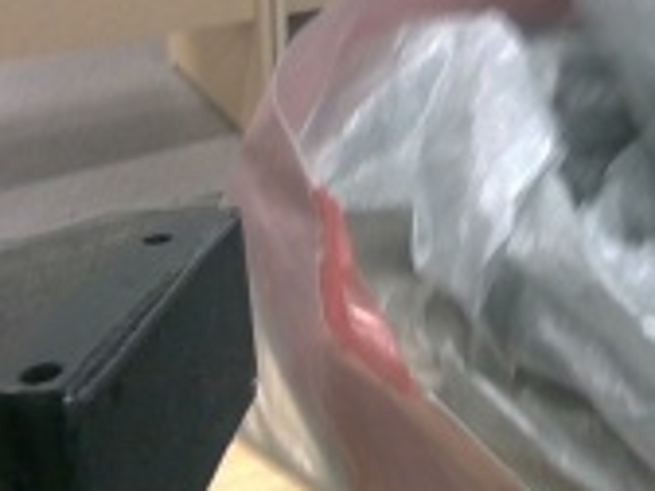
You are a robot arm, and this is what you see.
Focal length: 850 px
The depth at the spot at pixel (259, 9) is 172 cm.
Between the spot at pixel (169, 52) and the spot at pixel (5, 165), the greater distance from the camera belongs to the spot at pixel (169, 52).
The depth of the spot at pixel (231, 60) is 192 cm.
In camera coordinates, the spot at pixel (251, 75) has a depth of 185 cm.
distance from the spot at pixel (5, 165) to the spot at pixel (169, 52) is roughly 56 cm
The distance from the camera to the spot at pixel (68, 138) comes out to 199 cm.
